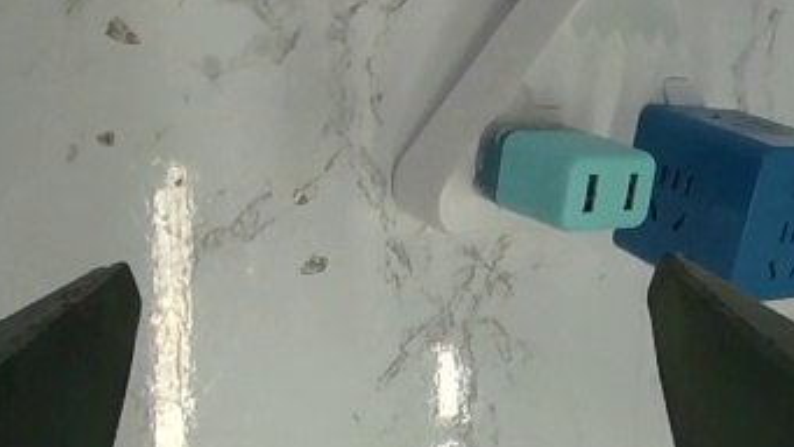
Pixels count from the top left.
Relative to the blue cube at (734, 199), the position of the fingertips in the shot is lower.
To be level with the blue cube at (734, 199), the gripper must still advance 112 mm.
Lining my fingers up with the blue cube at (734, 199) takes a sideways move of 118 mm right.
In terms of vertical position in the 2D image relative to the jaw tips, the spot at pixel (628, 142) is further up.
